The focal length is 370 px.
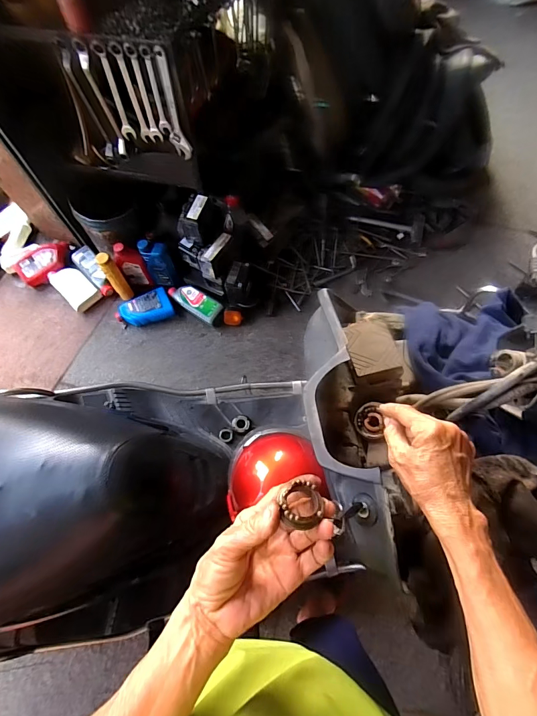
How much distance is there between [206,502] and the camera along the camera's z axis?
845mm

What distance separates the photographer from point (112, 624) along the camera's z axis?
760 mm

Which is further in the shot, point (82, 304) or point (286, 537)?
point (82, 304)

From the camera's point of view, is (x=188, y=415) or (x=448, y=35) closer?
(x=188, y=415)

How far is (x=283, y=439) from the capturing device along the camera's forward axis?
81.4cm

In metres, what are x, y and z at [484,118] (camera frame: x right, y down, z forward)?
(0.836, -0.927, 1.443)

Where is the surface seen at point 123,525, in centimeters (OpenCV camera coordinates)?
(-22.6, 26.1, 58.0)

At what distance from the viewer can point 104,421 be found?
668 millimetres

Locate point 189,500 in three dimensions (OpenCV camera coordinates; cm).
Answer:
(-17.3, 31.0, 81.3)

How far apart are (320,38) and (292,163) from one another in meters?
0.396

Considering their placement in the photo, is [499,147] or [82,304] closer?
[82,304]

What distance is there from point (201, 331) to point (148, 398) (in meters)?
0.529

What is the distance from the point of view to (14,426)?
0.603 m

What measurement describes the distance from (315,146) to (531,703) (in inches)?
64.99

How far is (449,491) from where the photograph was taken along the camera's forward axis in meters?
0.353

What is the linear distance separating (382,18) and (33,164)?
1.269 meters

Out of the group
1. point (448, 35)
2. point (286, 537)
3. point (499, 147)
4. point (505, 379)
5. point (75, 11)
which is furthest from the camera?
point (499, 147)

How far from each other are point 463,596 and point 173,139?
48.22 inches

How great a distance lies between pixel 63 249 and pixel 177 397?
0.983 meters

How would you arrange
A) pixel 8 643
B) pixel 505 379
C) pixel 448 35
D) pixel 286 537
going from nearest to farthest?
pixel 286 537
pixel 505 379
pixel 8 643
pixel 448 35

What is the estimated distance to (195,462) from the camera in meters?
0.832

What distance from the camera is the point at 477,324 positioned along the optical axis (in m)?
0.654

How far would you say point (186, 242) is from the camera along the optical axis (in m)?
1.300
